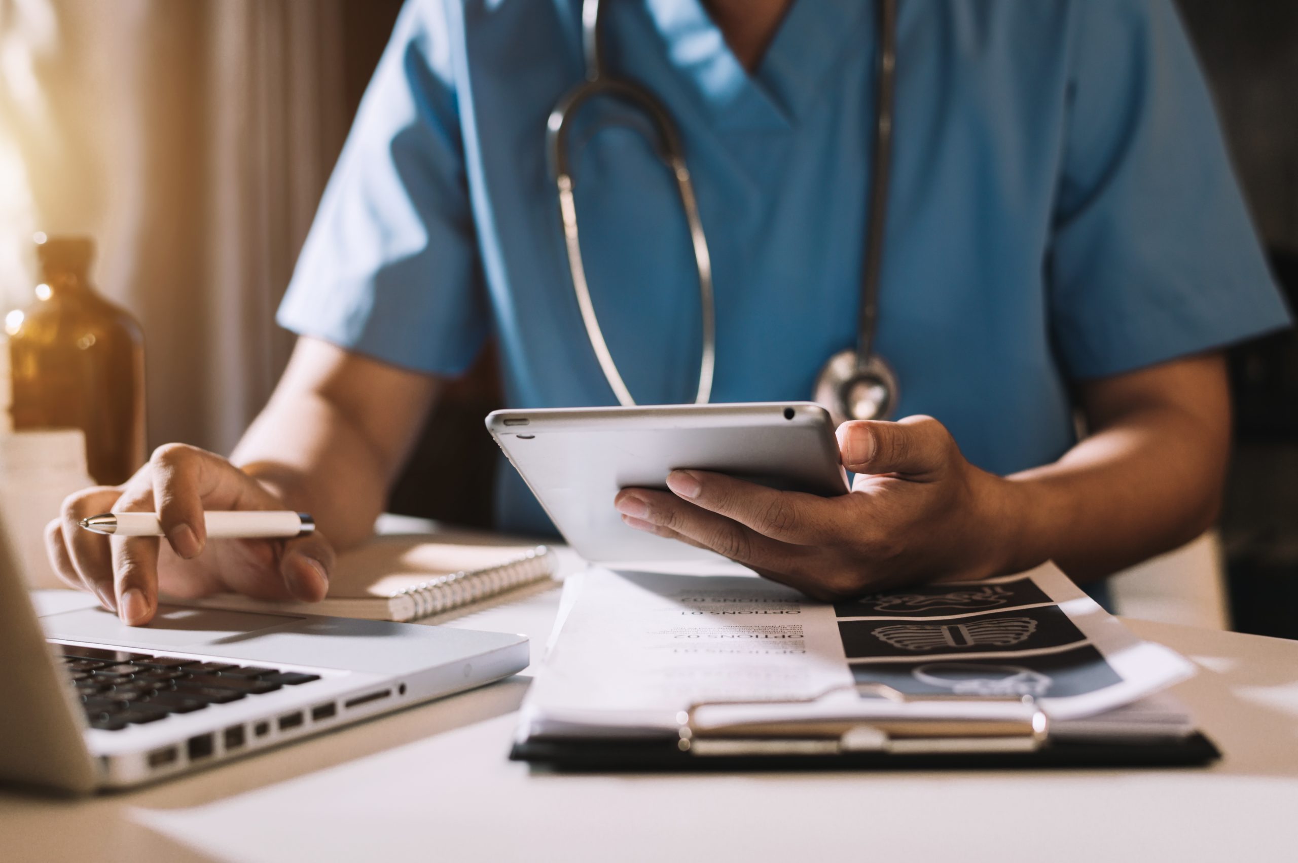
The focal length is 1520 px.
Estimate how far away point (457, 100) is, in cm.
97.6
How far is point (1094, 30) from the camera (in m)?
0.92
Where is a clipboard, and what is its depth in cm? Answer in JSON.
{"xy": [858, 741], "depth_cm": 45.8}
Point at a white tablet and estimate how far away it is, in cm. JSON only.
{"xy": [650, 454], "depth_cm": 56.5}
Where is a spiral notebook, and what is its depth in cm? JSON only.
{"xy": [413, 577], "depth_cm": 71.2}
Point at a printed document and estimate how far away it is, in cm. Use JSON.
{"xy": [831, 653], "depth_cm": 52.5}
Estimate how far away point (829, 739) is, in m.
0.46
